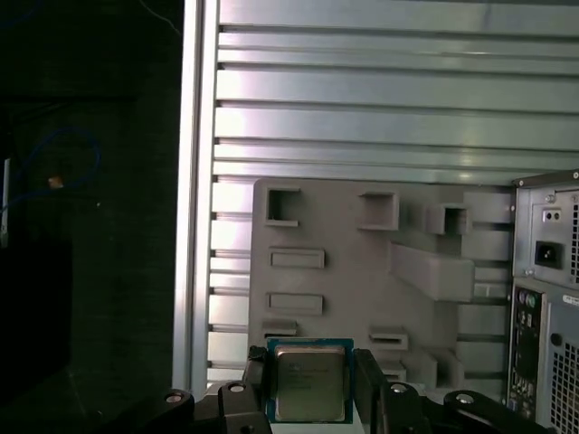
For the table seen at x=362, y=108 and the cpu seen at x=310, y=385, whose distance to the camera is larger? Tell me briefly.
The table.
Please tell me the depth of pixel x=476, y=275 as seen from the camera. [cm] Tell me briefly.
The depth is 37.7cm.
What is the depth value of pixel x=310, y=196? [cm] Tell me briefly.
37.2cm from the camera.
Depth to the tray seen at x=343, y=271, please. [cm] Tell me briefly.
Estimated at 37.1cm.
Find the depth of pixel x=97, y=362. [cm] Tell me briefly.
123.0cm from the camera.
